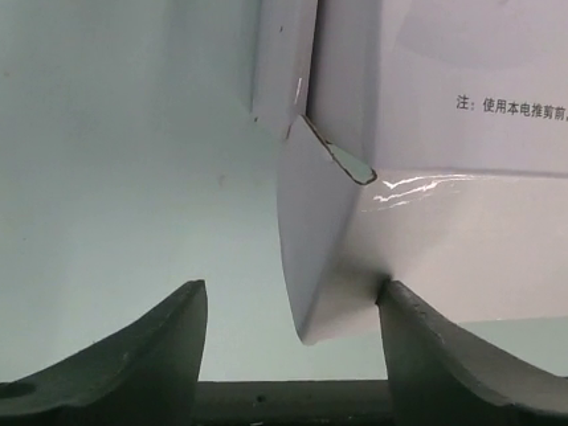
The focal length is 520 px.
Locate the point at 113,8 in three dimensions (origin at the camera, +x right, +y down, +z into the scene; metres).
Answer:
(-0.061, -0.073, 0.187)

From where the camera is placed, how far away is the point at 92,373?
8.4cm

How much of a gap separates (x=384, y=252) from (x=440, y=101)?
0.154 ft

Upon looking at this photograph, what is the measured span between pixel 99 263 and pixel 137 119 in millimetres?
62

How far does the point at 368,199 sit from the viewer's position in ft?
0.48

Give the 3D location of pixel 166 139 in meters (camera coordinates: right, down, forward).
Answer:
(-0.046, -0.029, 0.206)

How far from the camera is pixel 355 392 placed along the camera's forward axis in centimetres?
27.6

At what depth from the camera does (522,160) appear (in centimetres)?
15.9

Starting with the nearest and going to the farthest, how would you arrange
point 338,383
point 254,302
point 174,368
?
1. point 174,368
2. point 254,302
3. point 338,383

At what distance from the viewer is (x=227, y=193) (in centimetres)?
22.0

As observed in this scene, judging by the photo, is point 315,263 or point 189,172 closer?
point 315,263

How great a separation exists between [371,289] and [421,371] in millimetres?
65

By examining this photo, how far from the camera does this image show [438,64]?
14.8cm

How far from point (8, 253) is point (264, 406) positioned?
140mm

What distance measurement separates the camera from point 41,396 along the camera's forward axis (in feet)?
0.23

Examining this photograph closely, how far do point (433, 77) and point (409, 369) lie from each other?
0.08m

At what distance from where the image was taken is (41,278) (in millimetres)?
211

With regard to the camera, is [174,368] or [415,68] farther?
[415,68]

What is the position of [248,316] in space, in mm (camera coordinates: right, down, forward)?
(-17, 47, 242)

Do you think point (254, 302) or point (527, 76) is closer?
point (527, 76)

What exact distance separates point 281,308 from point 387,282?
0.10 metres

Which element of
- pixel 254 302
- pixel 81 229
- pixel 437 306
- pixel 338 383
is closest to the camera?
pixel 437 306

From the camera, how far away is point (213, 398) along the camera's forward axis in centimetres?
25.3
